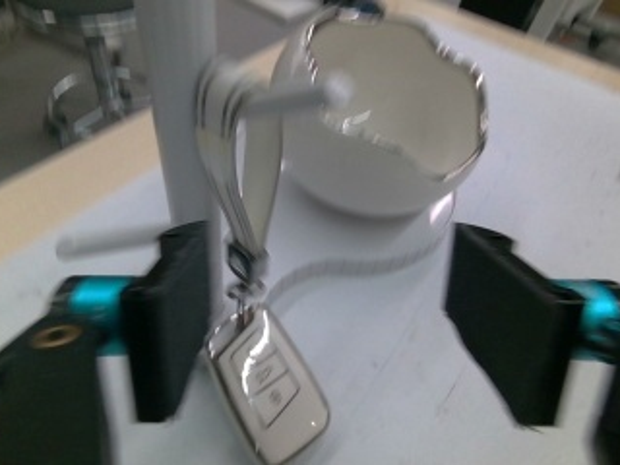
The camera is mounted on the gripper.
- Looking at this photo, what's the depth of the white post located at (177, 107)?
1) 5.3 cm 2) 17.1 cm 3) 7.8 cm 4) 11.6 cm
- 4)
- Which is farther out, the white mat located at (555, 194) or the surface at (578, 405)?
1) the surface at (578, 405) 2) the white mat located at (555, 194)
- 2)
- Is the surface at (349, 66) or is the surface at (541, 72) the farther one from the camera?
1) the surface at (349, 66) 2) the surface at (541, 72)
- 2)
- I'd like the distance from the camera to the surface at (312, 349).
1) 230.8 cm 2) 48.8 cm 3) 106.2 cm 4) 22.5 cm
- 4)
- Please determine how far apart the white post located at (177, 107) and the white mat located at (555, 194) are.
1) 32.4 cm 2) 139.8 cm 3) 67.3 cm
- 1)
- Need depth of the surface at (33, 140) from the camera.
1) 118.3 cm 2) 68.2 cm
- 1)
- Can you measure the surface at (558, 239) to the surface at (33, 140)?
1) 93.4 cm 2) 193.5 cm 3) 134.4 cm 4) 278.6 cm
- 3)
